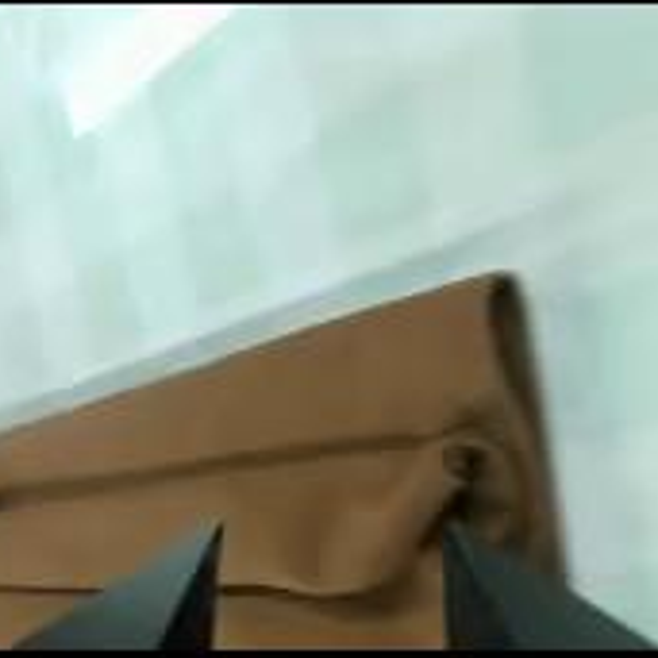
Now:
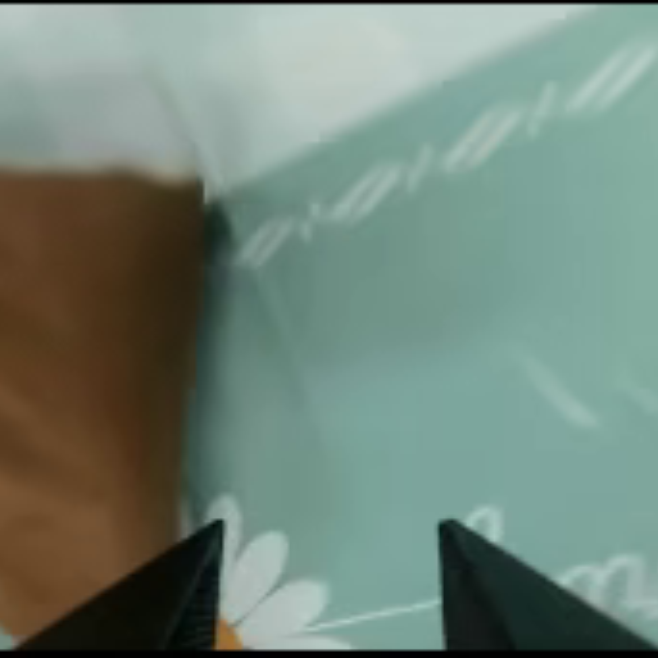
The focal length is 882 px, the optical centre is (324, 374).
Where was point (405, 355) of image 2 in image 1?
out of view
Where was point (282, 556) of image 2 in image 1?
out of view
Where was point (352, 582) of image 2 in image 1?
out of view
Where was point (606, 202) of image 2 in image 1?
out of view
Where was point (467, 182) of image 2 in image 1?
out of view
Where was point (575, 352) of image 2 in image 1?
out of view
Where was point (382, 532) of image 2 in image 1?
out of view
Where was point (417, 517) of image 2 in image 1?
out of view
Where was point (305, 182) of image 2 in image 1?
out of view
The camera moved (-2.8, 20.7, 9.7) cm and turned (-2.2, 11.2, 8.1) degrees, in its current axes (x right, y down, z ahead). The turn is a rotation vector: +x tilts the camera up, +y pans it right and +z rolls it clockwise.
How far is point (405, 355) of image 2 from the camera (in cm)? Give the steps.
In image 1: out of view, so can't triangulate
Depth: about 25.5 cm
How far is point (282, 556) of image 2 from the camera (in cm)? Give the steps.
In image 1: out of view, so can't triangulate
Depth: about 29.2 cm
